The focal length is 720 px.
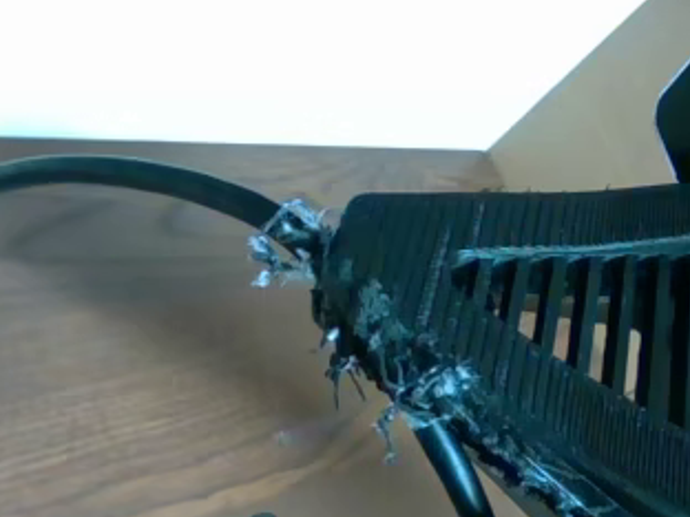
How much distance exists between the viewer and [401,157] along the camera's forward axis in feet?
3.084

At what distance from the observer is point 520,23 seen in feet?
2.676

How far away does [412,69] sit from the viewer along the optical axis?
2.641ft

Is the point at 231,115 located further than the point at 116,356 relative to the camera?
Yes

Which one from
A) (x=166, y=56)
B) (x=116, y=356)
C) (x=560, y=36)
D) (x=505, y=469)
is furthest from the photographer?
(x=560, y=36)

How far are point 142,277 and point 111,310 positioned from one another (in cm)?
4.4

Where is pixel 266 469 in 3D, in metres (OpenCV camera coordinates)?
(-0.062, 0.171, 0.584)

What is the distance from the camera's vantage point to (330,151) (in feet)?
2.819

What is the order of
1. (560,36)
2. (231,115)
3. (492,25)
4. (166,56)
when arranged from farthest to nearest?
1. (560,36)
2. (492,25)
3. (231,115)
4. (166,56)

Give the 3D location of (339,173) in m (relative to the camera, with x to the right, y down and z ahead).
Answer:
(-0.004, -0.098, 0.850)

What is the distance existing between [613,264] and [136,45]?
56.8 cm

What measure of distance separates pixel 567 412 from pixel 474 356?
12mm

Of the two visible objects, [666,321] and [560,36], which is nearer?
[666,321]

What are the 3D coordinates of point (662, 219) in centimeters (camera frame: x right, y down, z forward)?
(4.3, -0.5, 9.4)

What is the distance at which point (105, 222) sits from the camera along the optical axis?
0.631 m

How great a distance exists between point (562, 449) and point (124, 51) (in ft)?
1.927

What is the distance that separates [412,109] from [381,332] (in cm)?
82.1

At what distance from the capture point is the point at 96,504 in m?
0.500

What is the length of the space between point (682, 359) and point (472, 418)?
31 millimetres

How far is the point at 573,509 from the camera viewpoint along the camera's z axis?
8.1cm

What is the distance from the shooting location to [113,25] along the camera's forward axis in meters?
0.571

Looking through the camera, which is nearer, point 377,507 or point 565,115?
point 377,507

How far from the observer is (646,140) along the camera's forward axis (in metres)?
0.880
